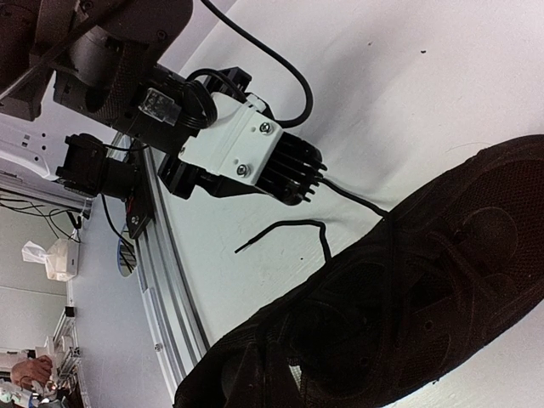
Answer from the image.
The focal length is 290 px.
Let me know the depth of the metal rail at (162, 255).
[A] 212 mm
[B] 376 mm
B
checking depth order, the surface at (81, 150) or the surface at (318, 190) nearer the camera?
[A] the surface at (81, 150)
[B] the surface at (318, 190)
B
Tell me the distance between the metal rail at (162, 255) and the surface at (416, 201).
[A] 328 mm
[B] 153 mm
A
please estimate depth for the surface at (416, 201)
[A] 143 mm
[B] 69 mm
A
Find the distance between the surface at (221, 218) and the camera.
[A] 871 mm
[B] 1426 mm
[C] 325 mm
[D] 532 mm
C
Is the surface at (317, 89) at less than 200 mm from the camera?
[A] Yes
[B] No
B
